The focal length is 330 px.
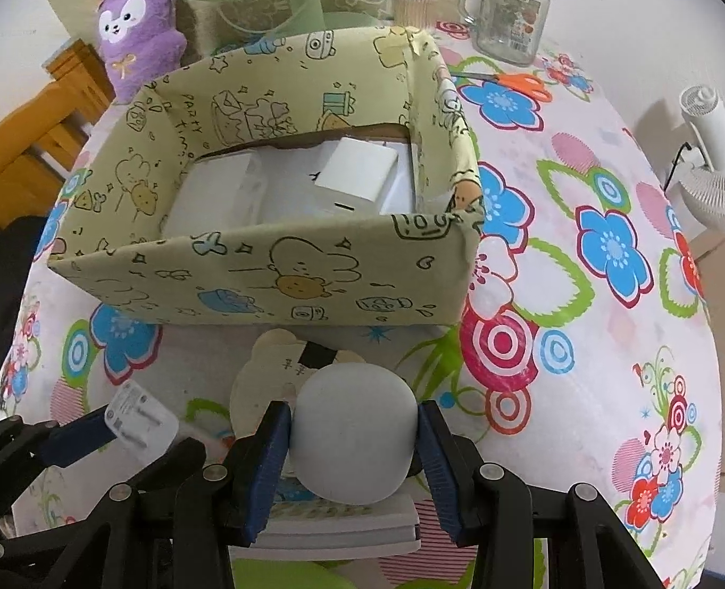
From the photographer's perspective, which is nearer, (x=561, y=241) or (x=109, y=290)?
(x=109, y=290)

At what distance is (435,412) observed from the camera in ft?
0.338

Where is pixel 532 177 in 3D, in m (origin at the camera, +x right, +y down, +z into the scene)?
(0.132, -0.094, 0.219)

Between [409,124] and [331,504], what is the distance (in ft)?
0.750

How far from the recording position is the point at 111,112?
1.089ft

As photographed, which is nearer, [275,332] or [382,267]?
[382,267]

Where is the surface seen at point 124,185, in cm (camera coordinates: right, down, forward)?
(-14.2, -7.1, 15.2)

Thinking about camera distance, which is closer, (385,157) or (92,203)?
(92,203)

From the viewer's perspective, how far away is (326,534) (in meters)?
0.108

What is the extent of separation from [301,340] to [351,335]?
1.10 inches

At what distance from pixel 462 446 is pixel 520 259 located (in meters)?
0.147

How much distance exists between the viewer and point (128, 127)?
0.488 ft

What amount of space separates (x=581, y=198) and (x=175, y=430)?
0.994 ft

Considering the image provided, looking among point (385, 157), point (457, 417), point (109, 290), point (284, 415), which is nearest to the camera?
point (284, 415)

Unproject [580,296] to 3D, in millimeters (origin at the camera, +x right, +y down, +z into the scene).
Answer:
(143, -2, 182)

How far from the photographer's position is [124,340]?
0.192 metres

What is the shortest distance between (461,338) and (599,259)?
12.7cm

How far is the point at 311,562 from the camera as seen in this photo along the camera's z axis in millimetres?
133

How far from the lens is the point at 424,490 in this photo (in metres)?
0.148

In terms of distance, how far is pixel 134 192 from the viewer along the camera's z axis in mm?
162

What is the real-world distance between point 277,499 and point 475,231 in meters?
0.165

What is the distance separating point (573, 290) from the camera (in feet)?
0.602

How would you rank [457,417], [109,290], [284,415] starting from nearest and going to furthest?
[284,415]
[109,290]
[457,417]
